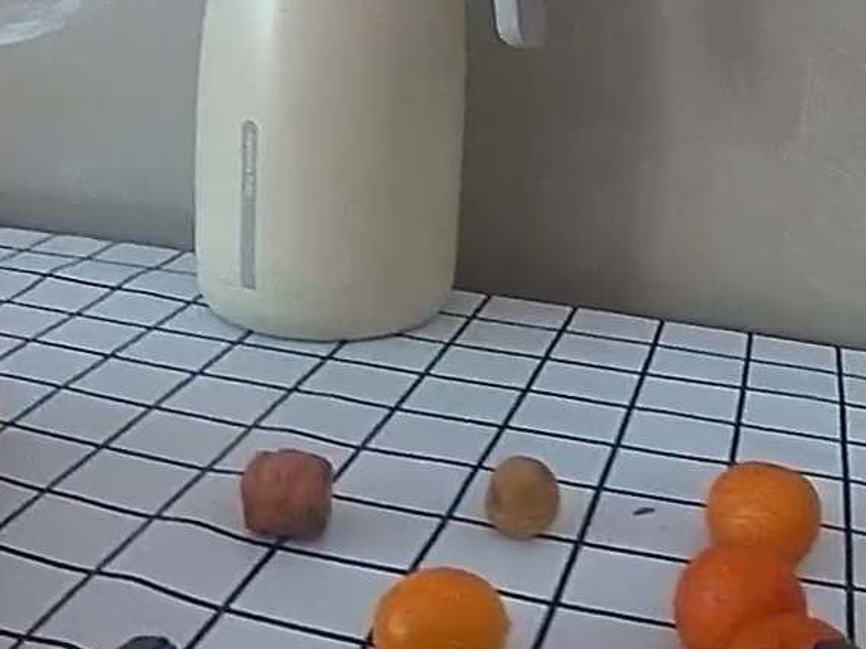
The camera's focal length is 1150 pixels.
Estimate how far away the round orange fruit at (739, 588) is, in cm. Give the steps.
Real span ≈ 3.6 cm
Edges: (674, 622), (787, 564)
Span in pixels = √((787 − 674)² + (622 − 564)²) = 127 px
Distance from the camera = focal length × real span / span in pixels = 1150 × 3.6 / 127 = 32.6 cm
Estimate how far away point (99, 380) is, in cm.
48.2
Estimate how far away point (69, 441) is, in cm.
42.8
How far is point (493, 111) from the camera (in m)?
0.619
